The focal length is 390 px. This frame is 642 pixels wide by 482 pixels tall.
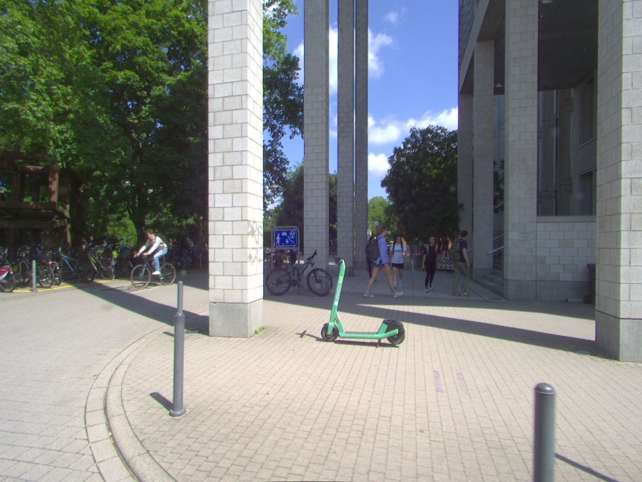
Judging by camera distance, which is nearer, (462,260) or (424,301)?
(424,301)

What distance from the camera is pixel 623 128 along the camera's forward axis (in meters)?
4.85

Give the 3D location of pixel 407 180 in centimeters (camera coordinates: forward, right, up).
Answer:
(2280, 493, 333)

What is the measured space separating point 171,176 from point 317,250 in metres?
9.03

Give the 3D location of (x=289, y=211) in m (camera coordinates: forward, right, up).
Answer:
(52.92, -4.31, 3.81)

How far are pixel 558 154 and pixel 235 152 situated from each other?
871 inches

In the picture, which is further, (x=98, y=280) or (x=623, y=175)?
(x=98, y=280)

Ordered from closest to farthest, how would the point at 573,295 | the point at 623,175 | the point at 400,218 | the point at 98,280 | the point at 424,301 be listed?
1. the point at 623,175
2. the point at 424,301
3. the point at 573,295
4. the point at 98,280
5. the point at 400,218

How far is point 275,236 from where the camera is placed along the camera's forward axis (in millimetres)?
10656

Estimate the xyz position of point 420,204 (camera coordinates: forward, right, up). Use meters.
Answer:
(22.51, 5.59, 1.97)

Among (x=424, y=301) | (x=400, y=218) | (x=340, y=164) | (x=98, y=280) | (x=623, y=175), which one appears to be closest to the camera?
(x=623, y=175)

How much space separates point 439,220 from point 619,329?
644 inches

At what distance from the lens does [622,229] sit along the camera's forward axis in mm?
4837

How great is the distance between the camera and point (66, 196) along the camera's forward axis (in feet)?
56.8

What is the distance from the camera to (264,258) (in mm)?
6397

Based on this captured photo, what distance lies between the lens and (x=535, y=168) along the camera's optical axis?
10093mm

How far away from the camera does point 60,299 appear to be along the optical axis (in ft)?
30.7

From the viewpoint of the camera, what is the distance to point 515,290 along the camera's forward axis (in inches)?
400

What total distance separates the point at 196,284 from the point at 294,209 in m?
40.4

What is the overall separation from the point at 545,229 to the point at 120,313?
1007 cm

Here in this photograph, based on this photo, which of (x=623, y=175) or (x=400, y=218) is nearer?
(x=623, y=175)

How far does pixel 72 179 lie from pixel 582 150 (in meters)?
23.8

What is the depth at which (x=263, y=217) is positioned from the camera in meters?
6.42
